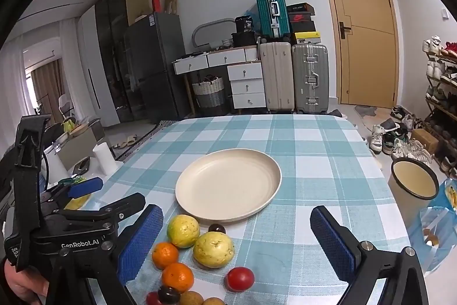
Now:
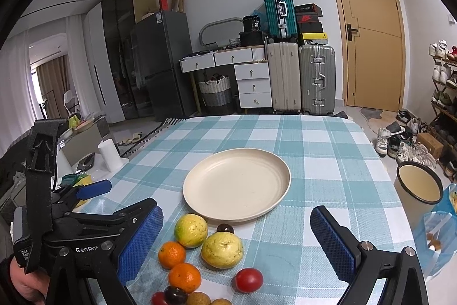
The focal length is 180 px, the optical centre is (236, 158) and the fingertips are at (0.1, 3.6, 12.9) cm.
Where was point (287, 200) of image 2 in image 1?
[277, 199]
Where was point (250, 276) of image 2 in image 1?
[241, 275]
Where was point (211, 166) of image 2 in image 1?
[203, 167]
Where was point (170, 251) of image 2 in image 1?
[162, 251]
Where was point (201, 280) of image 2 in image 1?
[193, 279]
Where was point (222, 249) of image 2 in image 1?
[212, 248]
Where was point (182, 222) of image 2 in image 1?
[174, 222]
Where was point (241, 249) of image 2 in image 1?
[231, 249]
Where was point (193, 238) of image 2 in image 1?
[185, 238]
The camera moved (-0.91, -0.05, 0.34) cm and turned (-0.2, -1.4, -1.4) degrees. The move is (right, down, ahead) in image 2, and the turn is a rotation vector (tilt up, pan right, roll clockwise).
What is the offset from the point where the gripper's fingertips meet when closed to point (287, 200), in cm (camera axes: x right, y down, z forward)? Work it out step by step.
Same point in image 1: (277, 199)
Lens distortion: small
Without the rotation = (277, 199) rotated by (0.2, 1.4, 1.4) degrees = (281, 200)
Parallax in x = 281 - 287 = -6 px, too small to triangulate
Depth by eye: about 28.5 cm
Right of the camera: about 8.4 cm
Down from the camera: about 7.0 cm
From the fingertips = (right, down, depth) - fingertips = (8.4, 7.0, 28.5) - (0.1, 3.6, 12.9) = (8.3, 3.4, 15.6) cm
Between the fingers? no
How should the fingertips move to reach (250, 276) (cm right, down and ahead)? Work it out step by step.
Same point in image 1: (241, 275)
Lens distortion: too large to triangulate
Depth by eye: about 16.3 cm
Right of the camera: about 1.5 cm
Down from the camera: about 12.8 cm
From the fingertips = (right, down, depth) - fingertips = (1.5, 12.8, 16.3) - (0.1, 3.6, 12.9) = (1.4, 9.2, 3.4) cm
Between the fingers? no
